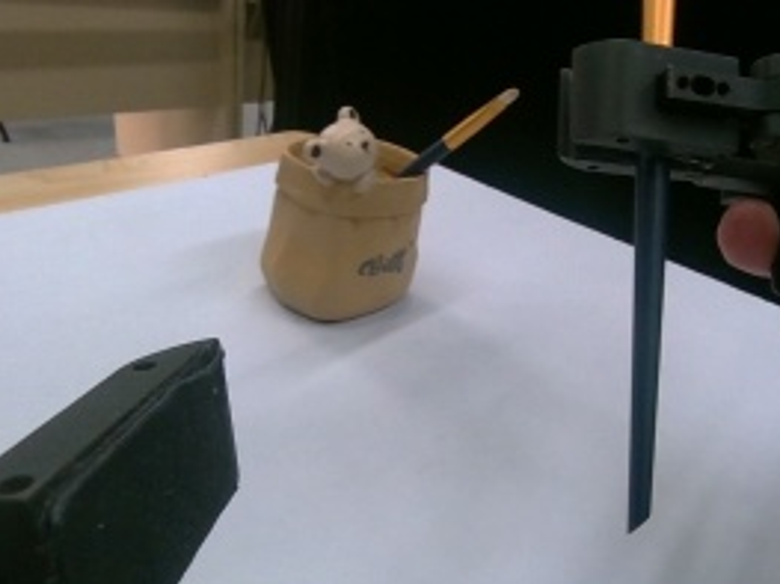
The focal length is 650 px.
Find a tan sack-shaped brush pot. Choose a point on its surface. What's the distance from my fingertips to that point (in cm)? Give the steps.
Where the fingertips would meet: at (537, 367), depth ≈ 11.2 cm
Tan sack-shaped brush pot: at (342, 235), depth ≈ 31.4 cm
Ahead = object depth − fingertip depth = 31.4 − 11.2 = 20.2 cm
Right of the fingertips ≈ -7.7 cm
Down from the fingertips ≈ -6.1 cm
Total distance = √(ahead² + right² + down²) = √(20.2² + (-7.7)² + (-6.1)²) = 22.5 cm
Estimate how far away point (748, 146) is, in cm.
15.3
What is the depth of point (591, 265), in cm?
46.6
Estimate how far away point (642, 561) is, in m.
0.248
